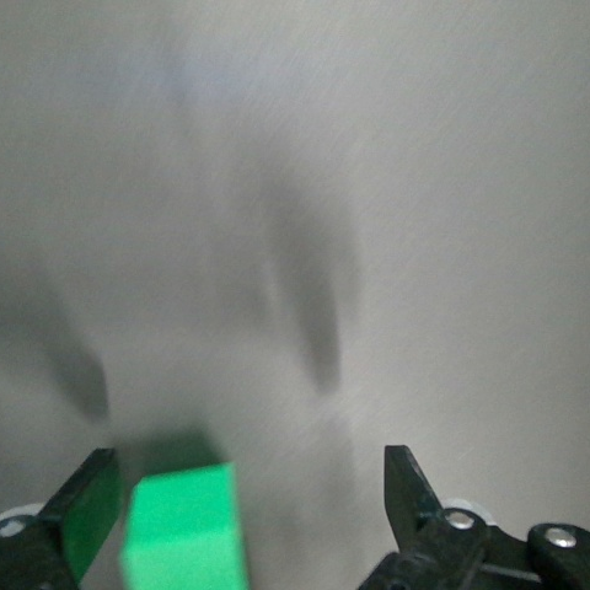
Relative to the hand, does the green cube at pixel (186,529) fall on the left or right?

Left.

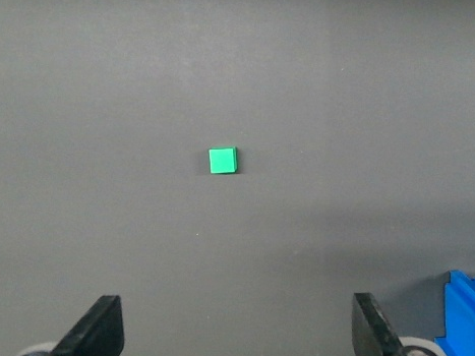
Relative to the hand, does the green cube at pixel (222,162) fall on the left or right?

Left.

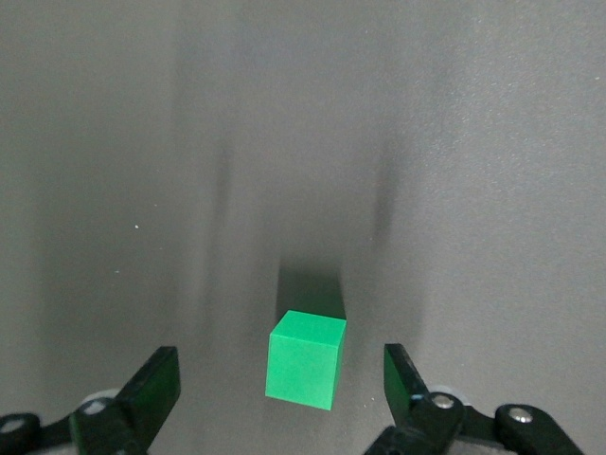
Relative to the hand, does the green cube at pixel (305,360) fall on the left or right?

Right.

